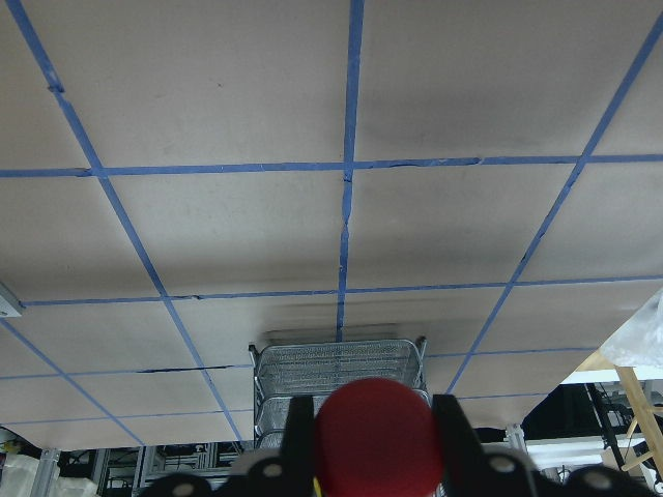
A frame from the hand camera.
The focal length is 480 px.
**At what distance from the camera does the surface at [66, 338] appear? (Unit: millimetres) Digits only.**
729

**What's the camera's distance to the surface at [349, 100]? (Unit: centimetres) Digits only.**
41.3

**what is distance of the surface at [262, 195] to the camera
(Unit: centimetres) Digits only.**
50.1

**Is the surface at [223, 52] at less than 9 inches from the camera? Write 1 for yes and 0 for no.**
0

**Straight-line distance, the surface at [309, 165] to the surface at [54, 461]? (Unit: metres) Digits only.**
1.212

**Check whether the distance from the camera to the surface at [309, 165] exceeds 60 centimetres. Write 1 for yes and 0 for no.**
0

